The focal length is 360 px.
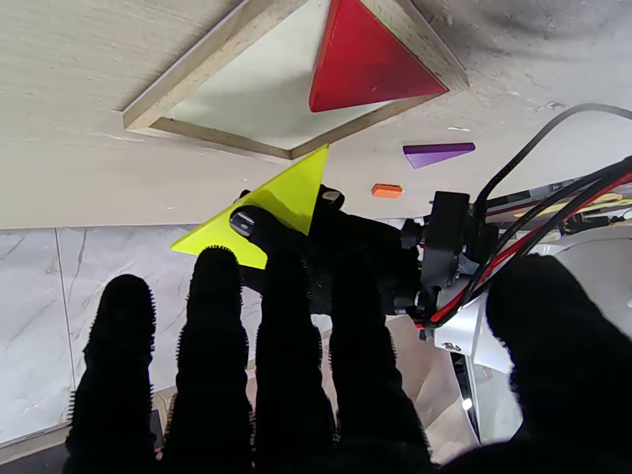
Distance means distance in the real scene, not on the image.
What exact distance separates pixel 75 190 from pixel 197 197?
5.34 inches

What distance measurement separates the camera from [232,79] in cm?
20.2

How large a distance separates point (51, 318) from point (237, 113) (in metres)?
0.441

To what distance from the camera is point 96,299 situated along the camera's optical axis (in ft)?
1.712

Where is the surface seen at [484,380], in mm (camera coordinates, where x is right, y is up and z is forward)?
(755, -647, 1664)

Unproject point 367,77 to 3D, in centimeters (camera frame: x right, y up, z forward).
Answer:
(2.8, 9.0, 20.7)

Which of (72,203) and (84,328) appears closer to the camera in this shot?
(72,203)

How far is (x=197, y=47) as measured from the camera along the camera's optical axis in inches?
6.73

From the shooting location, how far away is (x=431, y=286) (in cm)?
21.2

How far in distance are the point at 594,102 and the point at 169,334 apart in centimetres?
63.3

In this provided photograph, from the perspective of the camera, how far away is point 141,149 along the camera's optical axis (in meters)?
0.276

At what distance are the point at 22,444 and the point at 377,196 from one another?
63.1 cm

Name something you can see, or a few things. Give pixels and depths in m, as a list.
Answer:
- red triangle (364, 61): 0.192 m

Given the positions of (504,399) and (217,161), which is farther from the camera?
(504,399)

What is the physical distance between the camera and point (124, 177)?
1.069ft

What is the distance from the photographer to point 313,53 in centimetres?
19.2

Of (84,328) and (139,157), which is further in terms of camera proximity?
(84,328)

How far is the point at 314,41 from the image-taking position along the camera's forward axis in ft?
0.595
